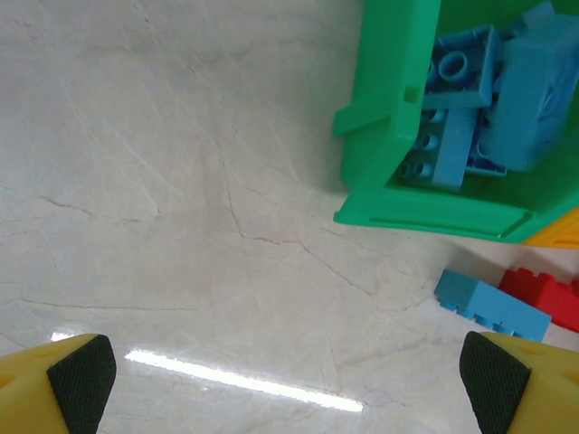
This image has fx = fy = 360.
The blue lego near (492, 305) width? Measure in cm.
Just about 2.4 centimeters.
